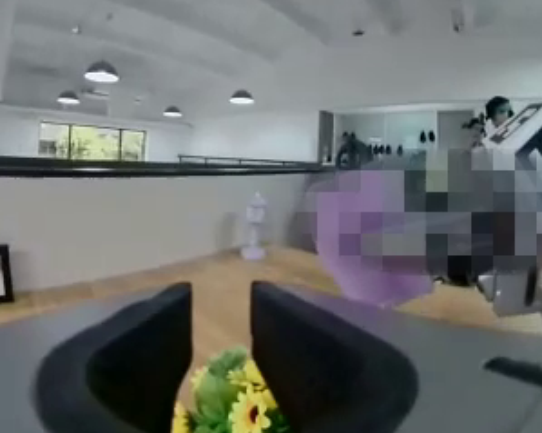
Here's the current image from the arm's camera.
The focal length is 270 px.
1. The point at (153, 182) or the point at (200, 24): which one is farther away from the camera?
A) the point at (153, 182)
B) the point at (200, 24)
B
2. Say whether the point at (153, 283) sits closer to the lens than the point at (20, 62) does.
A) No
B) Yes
B
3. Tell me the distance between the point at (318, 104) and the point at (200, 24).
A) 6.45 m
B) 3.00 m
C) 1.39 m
B
